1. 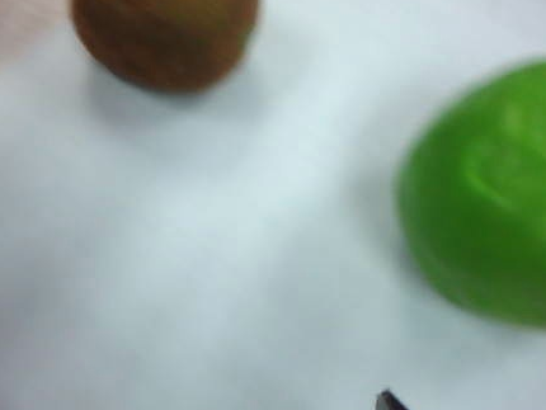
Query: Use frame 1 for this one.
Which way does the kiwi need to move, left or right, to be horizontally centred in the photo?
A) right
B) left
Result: A)
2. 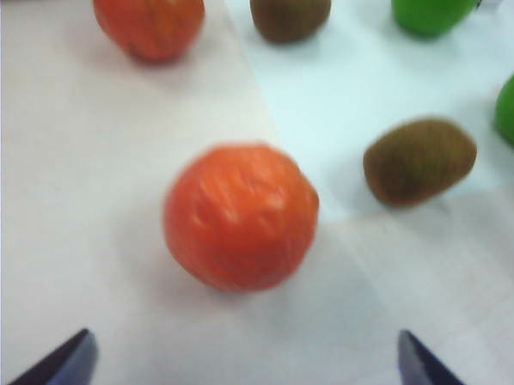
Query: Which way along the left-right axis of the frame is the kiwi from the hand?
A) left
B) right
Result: B)
